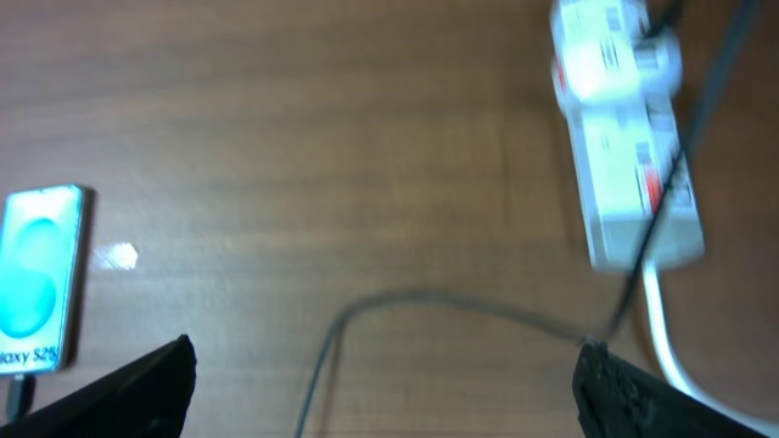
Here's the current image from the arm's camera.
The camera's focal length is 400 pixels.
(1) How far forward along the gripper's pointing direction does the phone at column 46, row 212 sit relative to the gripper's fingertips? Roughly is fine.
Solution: 0.22 m
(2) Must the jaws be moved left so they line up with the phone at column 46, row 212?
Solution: yes
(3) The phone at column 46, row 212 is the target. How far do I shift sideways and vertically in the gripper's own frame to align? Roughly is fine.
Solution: left 0.28 m, down 0.06 m
